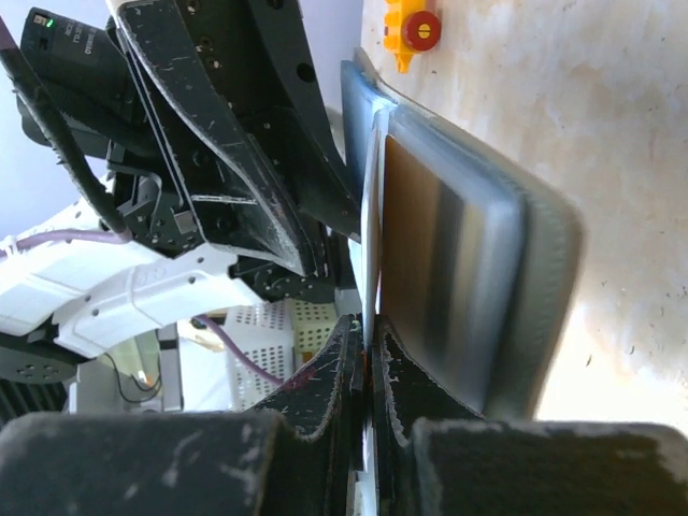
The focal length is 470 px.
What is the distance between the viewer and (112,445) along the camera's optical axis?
0.033 metres

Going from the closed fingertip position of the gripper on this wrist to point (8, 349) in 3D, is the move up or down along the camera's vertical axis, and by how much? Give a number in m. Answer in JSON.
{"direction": "down", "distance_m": 0.058}

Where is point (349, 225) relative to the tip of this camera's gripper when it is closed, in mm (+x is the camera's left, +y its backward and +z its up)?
(5, -35, 34)

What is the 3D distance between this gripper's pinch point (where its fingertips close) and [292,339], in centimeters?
67.7

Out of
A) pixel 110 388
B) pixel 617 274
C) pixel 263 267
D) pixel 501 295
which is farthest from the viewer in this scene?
pixel 110 388

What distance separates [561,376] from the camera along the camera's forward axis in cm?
22.3

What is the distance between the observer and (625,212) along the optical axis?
0.175 metres

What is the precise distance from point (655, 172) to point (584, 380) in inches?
3.91

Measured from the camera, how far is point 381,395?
0.277ft

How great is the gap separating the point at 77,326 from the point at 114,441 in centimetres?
46.7

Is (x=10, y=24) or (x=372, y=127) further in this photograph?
(x=10, y=24)

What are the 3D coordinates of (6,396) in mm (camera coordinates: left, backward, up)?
(2499, -3620, -1029)

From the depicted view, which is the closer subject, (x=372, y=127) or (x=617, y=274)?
(x=372, y=127)

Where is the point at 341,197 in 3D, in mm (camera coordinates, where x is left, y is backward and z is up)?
(1, -181, 23)

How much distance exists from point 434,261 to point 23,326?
0.427m

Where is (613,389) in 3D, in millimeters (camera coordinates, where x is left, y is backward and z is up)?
(-114, -187, -56)

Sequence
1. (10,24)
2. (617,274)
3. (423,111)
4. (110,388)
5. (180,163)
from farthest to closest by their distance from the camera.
1. (110,388)
2. (10,24)
3. (180,163)
4. (617,274)
5. (423,111)

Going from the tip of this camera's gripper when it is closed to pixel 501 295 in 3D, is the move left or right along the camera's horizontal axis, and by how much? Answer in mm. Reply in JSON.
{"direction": "right", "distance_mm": 27}

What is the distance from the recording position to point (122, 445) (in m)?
0.033

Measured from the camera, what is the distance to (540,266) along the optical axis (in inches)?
3.68

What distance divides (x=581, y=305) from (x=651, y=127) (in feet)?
0.273

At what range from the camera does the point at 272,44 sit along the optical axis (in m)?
0.193

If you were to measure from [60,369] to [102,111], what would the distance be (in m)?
0.311

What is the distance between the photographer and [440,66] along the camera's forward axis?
0.344 meters

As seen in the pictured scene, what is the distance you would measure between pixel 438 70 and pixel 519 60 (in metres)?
0.117

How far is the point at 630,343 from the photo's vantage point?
0.176 meters

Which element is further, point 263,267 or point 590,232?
point 263,267
